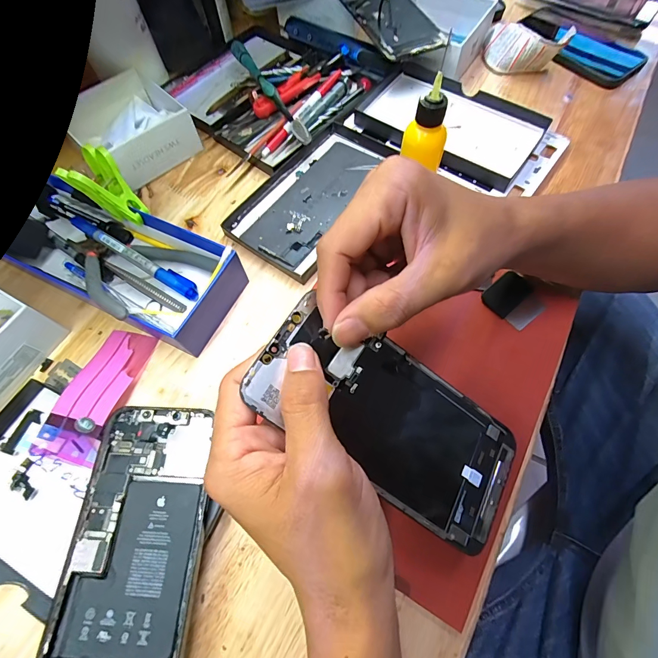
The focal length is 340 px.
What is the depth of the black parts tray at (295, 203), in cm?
33.5
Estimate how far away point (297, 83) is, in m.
0.374
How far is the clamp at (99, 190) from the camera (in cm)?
27.3
